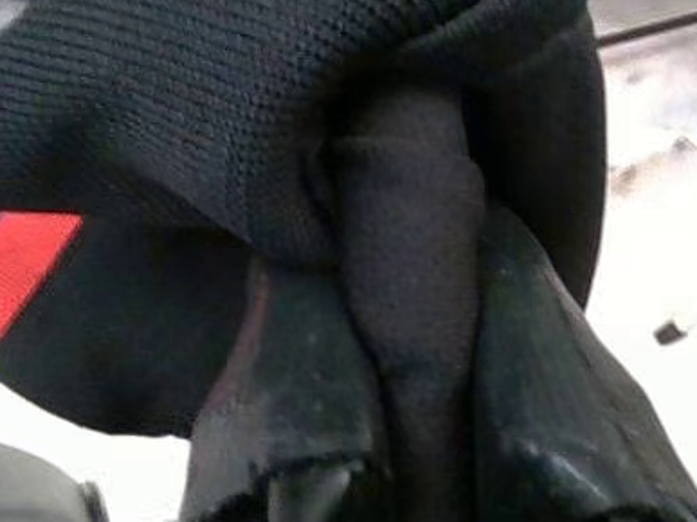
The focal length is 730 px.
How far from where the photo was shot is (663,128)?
1.147 metres

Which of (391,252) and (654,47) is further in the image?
(654,47)

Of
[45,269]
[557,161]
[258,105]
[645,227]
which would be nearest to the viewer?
[258,105]

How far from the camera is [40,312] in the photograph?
0.412 feet

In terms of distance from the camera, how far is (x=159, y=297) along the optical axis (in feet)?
0.390

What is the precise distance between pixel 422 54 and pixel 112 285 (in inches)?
2.98

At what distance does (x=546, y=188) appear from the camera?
3.77 inches

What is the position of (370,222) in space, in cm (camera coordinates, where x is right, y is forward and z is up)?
(0.2, 6.5, 0.3)

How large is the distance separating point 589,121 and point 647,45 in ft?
4.310

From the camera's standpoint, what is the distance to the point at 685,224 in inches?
41.11

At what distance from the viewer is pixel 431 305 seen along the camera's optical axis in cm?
6.2

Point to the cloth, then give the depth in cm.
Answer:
(395, 278), 6.3 cm

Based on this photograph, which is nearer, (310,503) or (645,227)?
(310,503)

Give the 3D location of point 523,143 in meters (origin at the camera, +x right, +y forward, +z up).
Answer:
(0.021, 0.086, 0.014)

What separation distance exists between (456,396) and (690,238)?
1082mm

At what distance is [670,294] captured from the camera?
98.3cm

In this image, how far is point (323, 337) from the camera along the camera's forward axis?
0.204 feet
